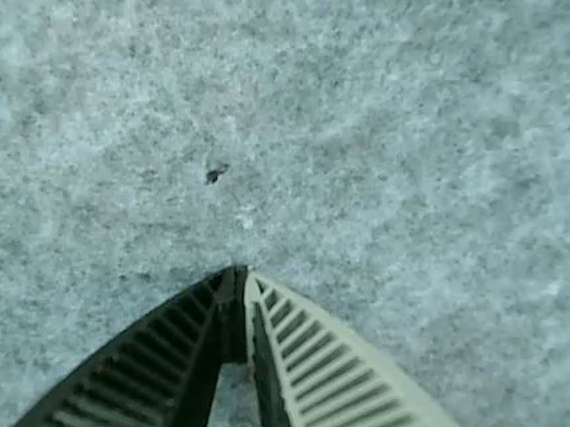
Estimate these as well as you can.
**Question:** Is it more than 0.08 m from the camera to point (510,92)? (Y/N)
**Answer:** Y

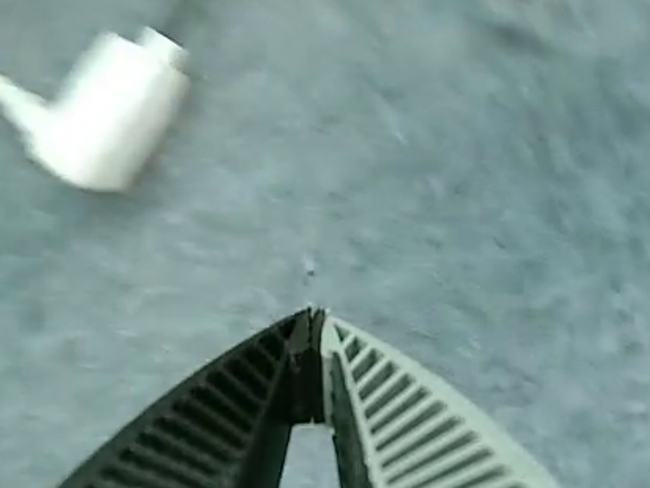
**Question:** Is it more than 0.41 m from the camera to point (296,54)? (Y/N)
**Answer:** N

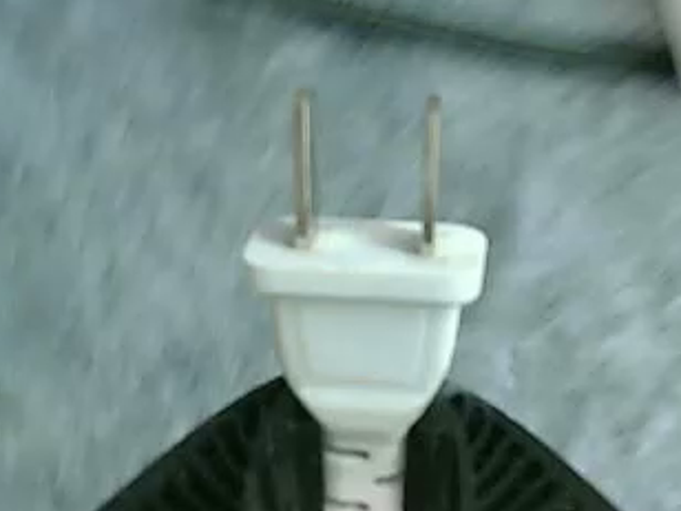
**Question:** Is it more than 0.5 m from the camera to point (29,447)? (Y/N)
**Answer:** N

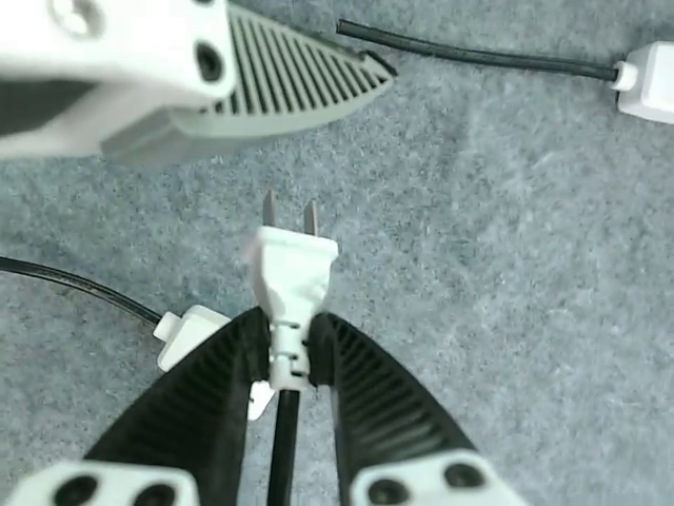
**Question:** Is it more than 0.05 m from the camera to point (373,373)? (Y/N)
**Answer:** Y

